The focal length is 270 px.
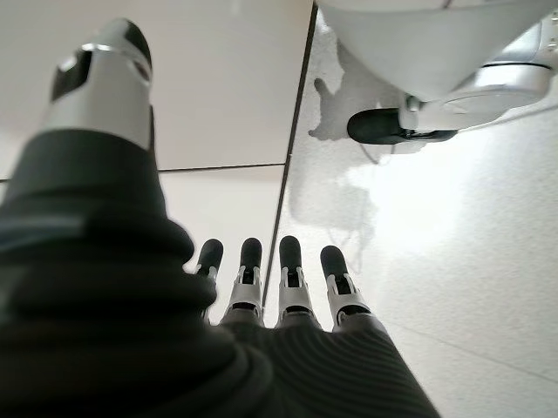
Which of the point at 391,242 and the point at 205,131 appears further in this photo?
the point at 391,242

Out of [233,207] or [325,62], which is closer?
[233,207]

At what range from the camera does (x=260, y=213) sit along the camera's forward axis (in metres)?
0.525

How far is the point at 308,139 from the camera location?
2.029ft

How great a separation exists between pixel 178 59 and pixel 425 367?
0.729 m

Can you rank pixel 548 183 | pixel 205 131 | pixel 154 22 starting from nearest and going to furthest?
1. pixel 154 22
2. pixel 205 131
3. pixel 548 183

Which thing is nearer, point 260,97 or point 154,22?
point 154,22

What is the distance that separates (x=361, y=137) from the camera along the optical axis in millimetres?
552

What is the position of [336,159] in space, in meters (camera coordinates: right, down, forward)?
(0.167, -0.077, 0.604)

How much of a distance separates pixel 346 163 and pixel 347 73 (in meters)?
0.184

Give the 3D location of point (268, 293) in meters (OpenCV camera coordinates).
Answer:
(0.017, 0.233, 0.645)

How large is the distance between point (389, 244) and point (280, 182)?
26.5 cm

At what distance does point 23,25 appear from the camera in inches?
6.22

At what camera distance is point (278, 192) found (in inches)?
23.18

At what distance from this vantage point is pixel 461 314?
553 mm

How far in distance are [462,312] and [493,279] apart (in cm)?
8.5

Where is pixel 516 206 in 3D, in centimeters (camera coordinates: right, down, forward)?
(45.8, 2.2, 50.1)

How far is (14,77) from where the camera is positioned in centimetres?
16.0

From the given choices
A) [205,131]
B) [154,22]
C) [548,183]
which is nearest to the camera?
[154,22]

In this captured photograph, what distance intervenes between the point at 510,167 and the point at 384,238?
245 mm

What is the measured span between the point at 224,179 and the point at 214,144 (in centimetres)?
5.8

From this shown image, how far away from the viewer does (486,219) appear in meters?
0.518

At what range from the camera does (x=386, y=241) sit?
1.925 feet
